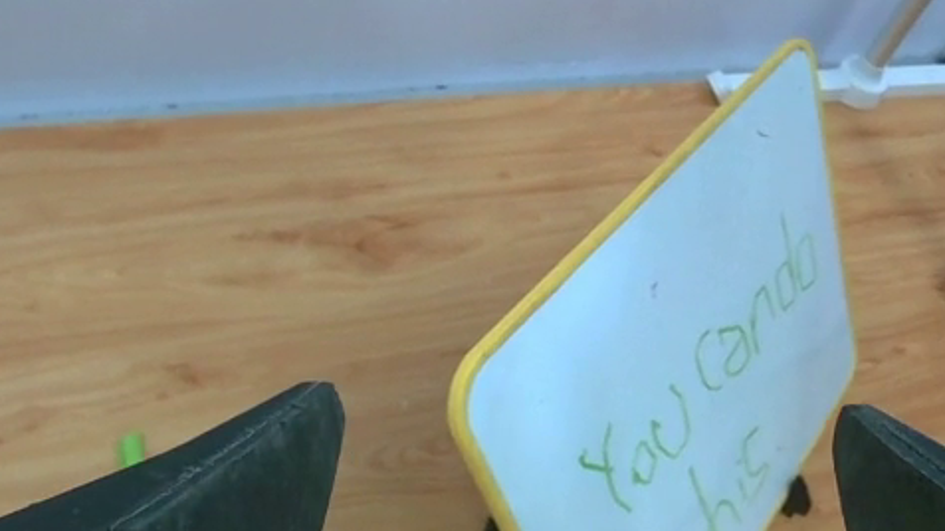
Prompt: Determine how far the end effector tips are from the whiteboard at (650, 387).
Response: 0.291 meters.

